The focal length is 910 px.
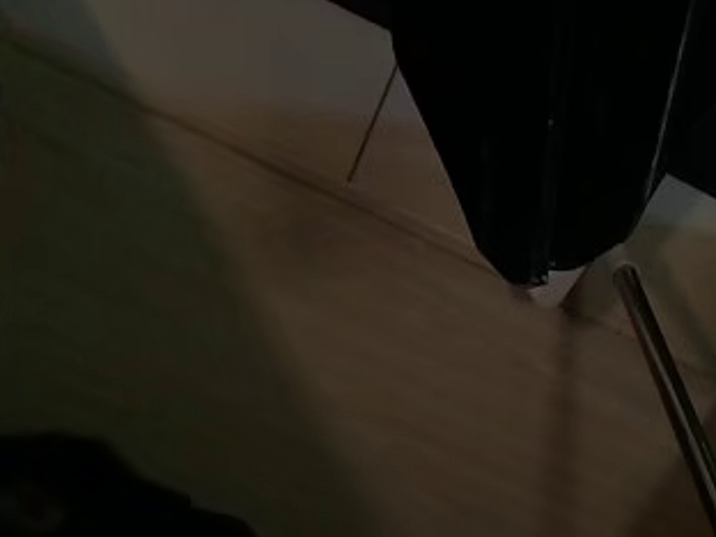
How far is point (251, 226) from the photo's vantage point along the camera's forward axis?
0.891 m

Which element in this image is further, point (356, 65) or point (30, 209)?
point (30, 209)

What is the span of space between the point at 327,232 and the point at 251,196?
0.253 feet

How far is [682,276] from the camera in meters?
0.800

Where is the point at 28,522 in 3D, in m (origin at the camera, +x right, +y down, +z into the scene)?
(-0.352, 0.273, 0.997)

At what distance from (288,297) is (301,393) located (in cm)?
11.6

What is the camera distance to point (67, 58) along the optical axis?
0.860 meters

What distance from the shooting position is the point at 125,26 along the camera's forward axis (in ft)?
2.729

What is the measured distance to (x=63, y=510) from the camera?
1010mm

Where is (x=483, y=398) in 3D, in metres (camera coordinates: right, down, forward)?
(0.126, 0.131, 0.913)

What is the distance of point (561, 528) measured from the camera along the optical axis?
972 mm

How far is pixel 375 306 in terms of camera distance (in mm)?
896

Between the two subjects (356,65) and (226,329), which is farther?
(226,329)

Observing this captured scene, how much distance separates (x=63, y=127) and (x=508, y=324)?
0.452m

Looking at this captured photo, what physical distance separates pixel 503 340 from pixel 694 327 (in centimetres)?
18.1

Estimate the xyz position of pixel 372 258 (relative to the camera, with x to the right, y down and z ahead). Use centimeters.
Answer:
(1.5, -1.0, 87.3)

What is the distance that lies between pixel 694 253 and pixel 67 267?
616 millimetres

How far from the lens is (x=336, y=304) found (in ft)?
2.972

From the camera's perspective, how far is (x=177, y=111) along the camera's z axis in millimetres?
856

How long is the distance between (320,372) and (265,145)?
0.243 m
